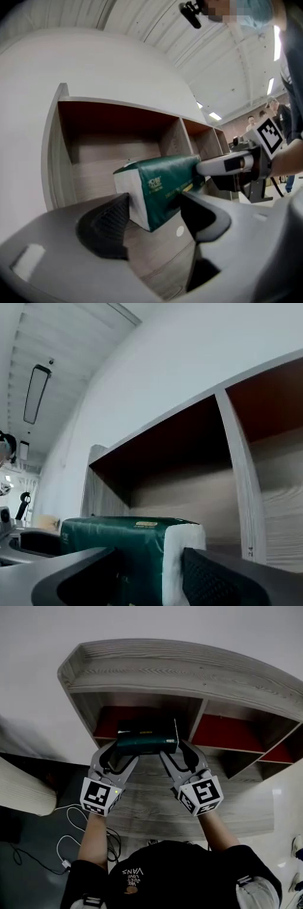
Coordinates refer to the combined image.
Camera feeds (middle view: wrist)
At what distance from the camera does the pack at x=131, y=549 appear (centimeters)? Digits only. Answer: 8.7
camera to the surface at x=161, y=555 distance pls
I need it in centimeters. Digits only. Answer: 7.6
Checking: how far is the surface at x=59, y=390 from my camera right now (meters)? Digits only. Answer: 1.912
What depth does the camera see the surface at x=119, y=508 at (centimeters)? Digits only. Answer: 35.3
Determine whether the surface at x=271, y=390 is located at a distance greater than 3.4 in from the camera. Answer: Yes
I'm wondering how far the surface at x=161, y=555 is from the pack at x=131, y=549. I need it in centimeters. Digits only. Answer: 2.3
